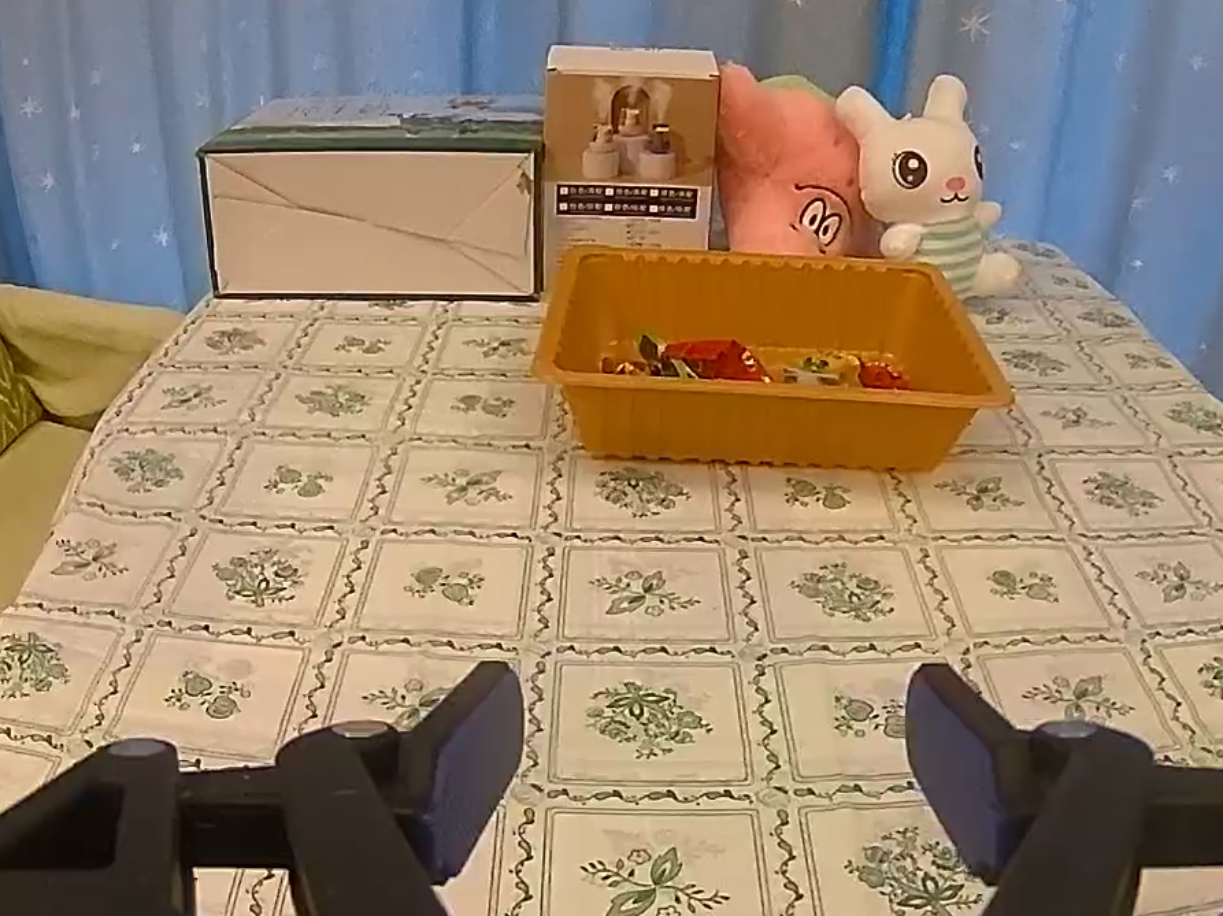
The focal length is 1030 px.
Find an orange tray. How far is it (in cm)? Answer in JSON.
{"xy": [770, 418], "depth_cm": 58.5}
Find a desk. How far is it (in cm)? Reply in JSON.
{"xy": [603, 608], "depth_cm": 50.2}
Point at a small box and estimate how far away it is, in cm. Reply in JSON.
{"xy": [629, 169], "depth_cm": 77.9}
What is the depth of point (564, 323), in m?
0.625
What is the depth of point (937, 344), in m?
0.688
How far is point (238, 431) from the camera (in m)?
0.603
